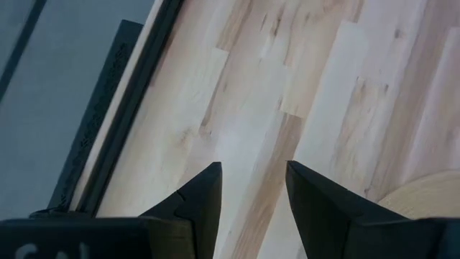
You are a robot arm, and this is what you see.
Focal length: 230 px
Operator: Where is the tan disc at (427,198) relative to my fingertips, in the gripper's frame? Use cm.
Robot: right 22.3 cm; down 11.3 cm; forward 13.6 cm
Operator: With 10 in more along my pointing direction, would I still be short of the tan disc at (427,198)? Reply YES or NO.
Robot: NO
